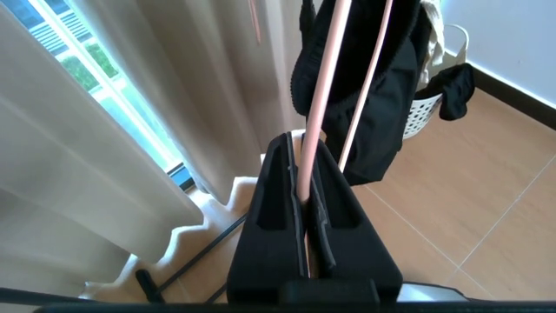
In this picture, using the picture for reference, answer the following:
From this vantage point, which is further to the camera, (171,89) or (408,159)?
(408,159)

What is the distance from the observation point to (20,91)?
0.542 meters

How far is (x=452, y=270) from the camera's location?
1006 millimetres

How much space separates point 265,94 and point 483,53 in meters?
1.111

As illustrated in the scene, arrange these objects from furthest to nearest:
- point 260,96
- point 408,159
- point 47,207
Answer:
point 408,159 → point 260,96 → point 47,207

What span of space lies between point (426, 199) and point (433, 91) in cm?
43.3

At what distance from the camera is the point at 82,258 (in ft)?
3.036

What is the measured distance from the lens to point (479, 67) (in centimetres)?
136.1

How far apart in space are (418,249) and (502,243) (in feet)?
0.997

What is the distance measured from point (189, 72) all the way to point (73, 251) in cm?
66.9

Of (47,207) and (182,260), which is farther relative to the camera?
(182,260)

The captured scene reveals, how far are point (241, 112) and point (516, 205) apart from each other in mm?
1128

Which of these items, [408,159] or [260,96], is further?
[408,159]

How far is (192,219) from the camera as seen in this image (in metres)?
1.162

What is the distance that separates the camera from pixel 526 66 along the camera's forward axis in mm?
1206

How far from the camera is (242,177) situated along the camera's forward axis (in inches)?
51.56

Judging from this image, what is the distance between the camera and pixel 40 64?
51.5 cm

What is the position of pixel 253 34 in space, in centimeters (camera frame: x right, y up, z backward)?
(-5.9, 33.1, -77.1)

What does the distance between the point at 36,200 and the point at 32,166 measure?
91 mm

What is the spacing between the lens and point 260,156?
1247mm

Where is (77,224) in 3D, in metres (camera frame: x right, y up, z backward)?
(-0.574, -0.202, -0.817)

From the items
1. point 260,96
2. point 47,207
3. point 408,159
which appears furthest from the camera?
point 408,159

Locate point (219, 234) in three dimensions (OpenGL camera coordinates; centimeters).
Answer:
(-23.4, -33.1, -119.1)
